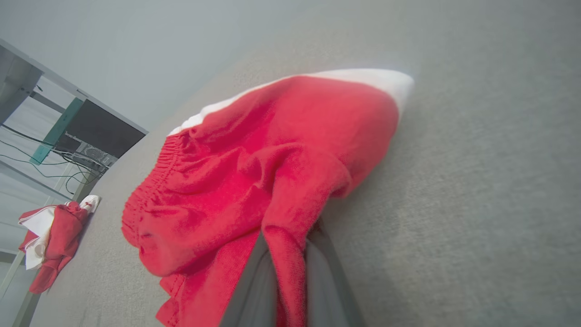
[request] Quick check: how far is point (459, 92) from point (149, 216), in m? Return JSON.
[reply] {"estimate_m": 0.164}
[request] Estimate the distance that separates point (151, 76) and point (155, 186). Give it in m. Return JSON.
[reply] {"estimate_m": 0.623}
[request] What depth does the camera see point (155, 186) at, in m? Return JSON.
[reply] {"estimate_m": 0.121}
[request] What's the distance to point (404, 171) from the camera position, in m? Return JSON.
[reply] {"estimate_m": 0.105}
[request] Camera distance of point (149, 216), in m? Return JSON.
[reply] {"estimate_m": 0.110}
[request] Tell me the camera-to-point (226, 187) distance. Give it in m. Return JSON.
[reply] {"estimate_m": 0.111}
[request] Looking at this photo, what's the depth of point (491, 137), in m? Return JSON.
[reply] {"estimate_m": 0.089}
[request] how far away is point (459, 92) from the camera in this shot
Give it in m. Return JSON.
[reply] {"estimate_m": 0.106}
